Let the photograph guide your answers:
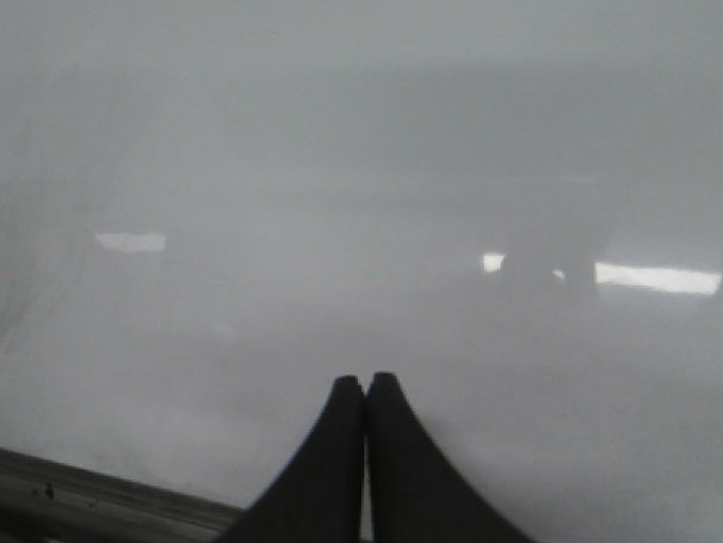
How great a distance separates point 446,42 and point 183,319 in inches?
4.64

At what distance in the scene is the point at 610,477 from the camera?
0.160 metres

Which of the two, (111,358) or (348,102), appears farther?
(111,358)

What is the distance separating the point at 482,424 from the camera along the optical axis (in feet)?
0.554

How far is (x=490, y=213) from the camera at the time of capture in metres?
0.161

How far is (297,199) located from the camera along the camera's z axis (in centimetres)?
17.6

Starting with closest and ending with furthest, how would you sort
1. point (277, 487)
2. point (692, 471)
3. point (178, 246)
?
point (277, 487), point (692, 471), point (178, 246)

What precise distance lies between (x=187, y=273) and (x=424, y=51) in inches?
3.94

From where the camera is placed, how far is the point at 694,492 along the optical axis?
15.5 centimetres

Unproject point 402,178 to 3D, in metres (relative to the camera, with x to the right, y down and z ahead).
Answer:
(0.012, -0.027, 0.167)

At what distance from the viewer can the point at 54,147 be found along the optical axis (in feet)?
0.649

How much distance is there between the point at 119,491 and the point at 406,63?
0.169 m

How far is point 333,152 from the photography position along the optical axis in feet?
0.564

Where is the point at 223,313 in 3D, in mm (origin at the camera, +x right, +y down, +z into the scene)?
(-44, 13, 188)

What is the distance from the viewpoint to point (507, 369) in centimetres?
16.5

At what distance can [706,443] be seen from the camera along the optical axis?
15.2 cm

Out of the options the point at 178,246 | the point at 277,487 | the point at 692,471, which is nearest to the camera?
the point at 277,487

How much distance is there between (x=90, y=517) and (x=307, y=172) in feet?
0.465

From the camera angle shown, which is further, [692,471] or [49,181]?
[49,181]

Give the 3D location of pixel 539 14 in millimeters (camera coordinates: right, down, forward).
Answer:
(47, -67, 152)

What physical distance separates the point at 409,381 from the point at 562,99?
0.089m

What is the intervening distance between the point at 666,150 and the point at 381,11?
0.085 m

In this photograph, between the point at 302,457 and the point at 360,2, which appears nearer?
the point at 302,457
